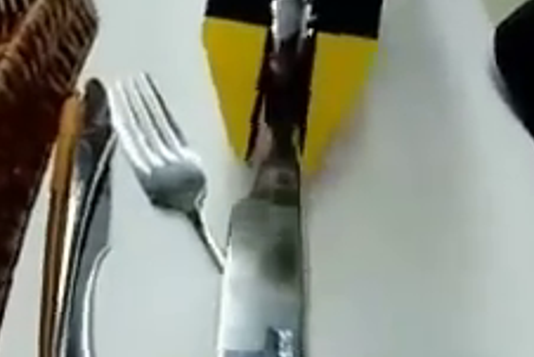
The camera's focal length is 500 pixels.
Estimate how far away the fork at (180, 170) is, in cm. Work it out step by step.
Real size: about 2.7 cm
Opposite edges: (145, 188), (200, 160)
Apparent size = sqrt((200 - 145)^2 + (188 - 160)^2) = 62 px
Distance from the camera = focal length * real size / apparent size = 500 * 2.7 / 62 = 21.8 cm
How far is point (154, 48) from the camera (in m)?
0.269
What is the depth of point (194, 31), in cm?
27.4
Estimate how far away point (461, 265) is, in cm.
17.2
